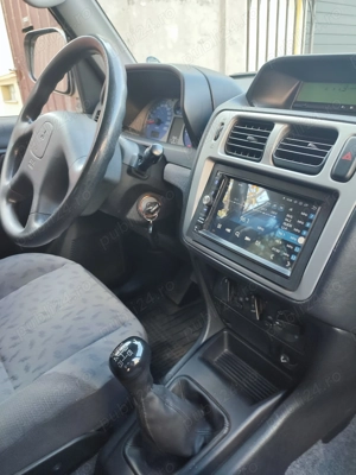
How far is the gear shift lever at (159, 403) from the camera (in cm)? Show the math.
Edges: (112, 350), (196, 453)
Real span: about 18.8 cm
Span in the image = sqrt((196 - 112)^2 + (453 - 350)^2) = 133 px
Focal length: about 340 px
Distance from the camera = focal length * real span / span in the image = 340 * 18.8 / 133 = 48.1 cm
